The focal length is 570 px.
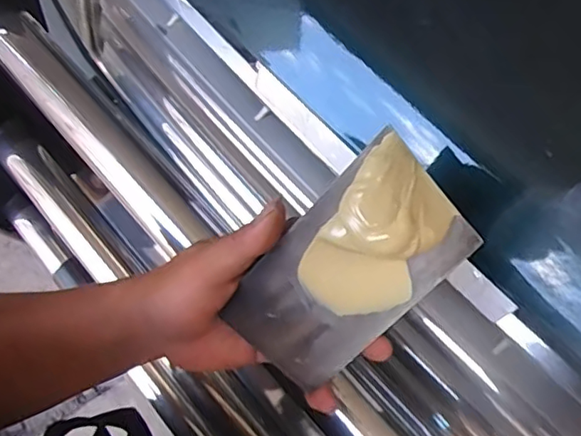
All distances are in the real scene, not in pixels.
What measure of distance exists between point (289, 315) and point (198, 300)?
5.1cm

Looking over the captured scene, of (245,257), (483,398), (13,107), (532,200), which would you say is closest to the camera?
(245,257)

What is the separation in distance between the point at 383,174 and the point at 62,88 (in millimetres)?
473

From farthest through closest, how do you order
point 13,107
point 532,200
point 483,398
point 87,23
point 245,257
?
point 87,23 > point 13,107 > point 483,398 > point 532,200 > point 245,257

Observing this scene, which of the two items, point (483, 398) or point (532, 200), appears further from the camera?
point (483, 398)

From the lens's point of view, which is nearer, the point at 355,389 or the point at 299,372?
the point at 299,372

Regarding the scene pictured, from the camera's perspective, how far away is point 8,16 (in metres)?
0.521

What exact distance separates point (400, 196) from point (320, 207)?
4.2cm

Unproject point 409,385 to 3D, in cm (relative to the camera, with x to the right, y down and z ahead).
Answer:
(9.4, 13.2, 45.5)

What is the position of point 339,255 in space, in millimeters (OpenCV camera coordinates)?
(26, 19, 296)

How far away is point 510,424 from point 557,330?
0.142 meters

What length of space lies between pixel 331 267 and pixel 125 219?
1.874ft

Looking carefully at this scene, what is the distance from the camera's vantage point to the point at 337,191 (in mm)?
288

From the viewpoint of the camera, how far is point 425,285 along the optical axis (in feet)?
0.970

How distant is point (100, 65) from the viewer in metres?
0.713

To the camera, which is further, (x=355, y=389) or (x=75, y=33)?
(x=75, y=33)

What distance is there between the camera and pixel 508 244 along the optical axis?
0.335 metres

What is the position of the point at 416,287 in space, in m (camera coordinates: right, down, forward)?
(0.065, 0.036, 0.296)

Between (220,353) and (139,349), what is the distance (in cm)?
5.1

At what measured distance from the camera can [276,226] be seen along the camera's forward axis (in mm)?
292

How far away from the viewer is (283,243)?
30.3 centimetres

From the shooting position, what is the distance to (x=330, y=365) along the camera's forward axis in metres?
0.316

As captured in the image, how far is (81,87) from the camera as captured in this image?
2.083 ft
